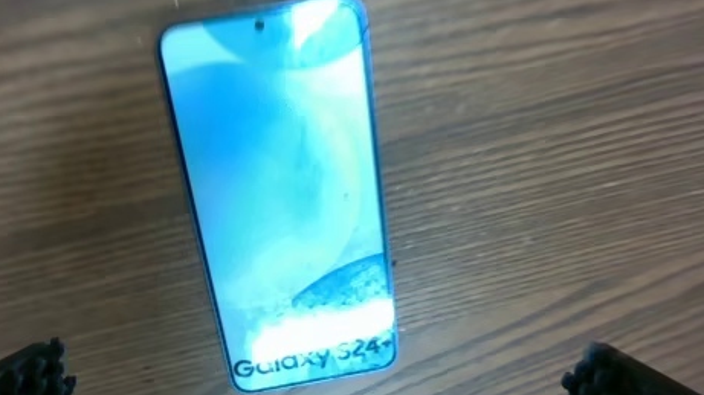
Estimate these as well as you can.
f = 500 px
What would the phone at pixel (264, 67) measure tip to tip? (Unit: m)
around 0.156m
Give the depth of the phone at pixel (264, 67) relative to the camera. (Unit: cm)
I'd estimate 18.0cm.
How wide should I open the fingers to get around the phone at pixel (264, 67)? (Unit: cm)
Maybe 7.5cm.
